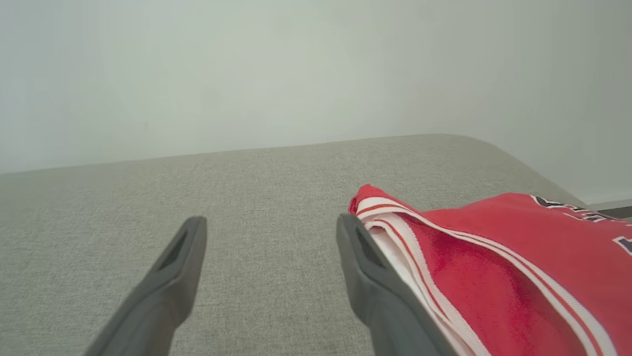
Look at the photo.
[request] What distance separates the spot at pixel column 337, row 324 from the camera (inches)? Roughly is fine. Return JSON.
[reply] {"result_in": 7}
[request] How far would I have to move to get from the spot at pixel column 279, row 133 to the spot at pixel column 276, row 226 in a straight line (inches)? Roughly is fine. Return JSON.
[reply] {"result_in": 13}
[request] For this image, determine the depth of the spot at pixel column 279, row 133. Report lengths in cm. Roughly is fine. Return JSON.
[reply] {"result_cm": 56}
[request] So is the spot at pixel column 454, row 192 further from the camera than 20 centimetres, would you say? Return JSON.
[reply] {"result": true}
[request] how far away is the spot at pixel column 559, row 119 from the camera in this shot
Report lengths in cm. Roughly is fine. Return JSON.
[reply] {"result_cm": 64}
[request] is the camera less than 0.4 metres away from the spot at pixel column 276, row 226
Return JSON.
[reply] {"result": true}
